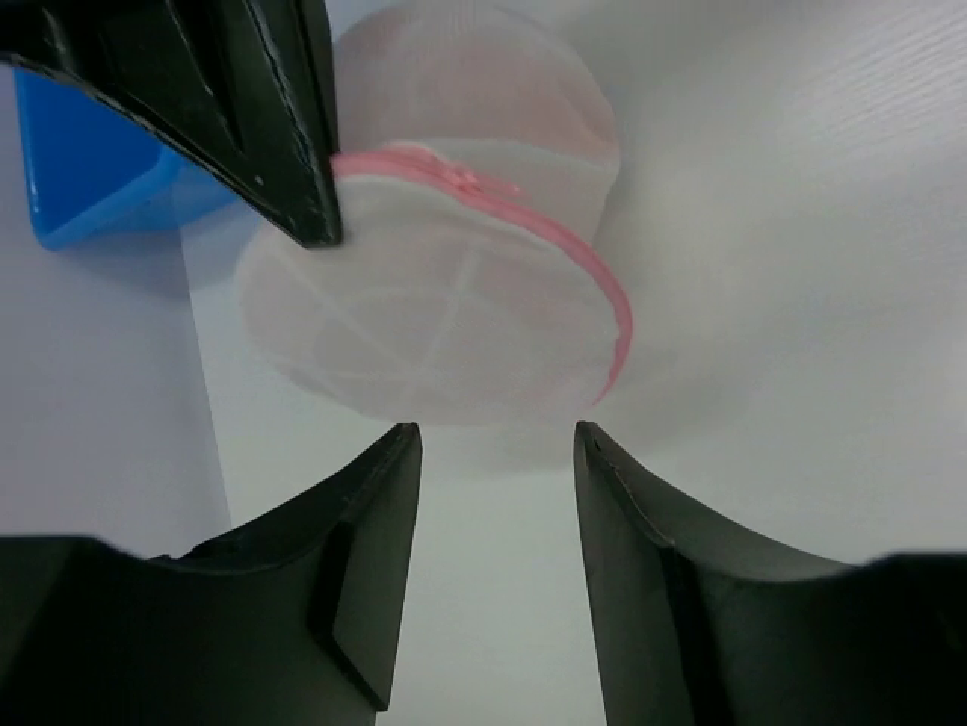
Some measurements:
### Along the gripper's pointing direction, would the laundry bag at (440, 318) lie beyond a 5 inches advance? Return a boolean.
false

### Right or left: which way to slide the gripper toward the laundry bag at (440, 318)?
left

